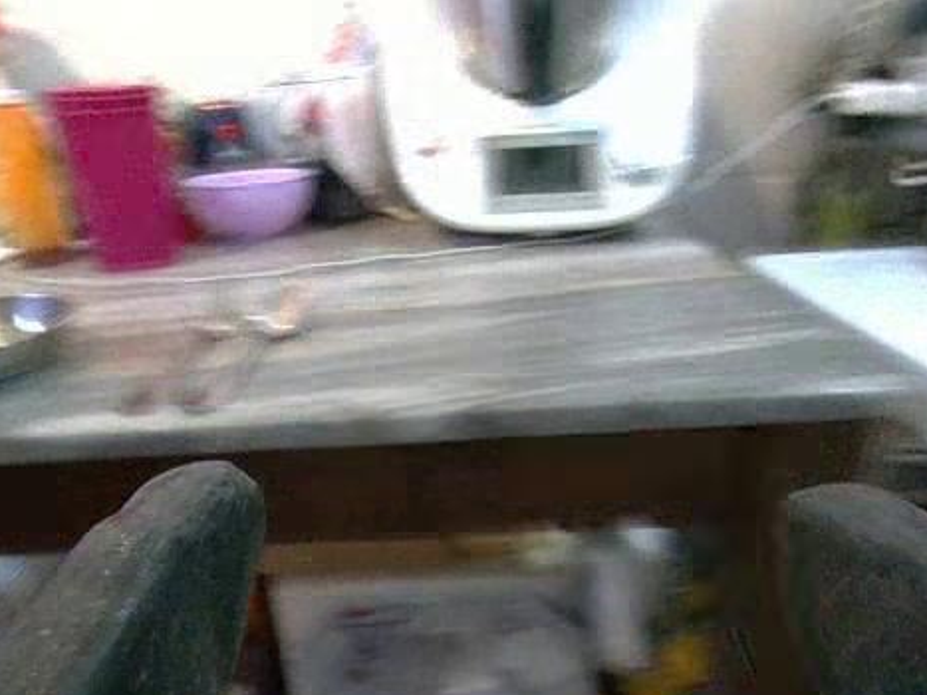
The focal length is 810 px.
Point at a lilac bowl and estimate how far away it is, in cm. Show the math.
Location: (243, 205)
Endpoints: (189, 210), (312, 199)
Span in pixels = √((312 - 189)² + (210 - 199)²) = 123 px
Real span ≈ 13.4 cm
Depth = focal length · real span / span in pixels = 810 · 13.4 / 123 = 88.2 cm
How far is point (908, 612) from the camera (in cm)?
7.6
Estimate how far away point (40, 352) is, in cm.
49.4
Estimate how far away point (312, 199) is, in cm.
93.3
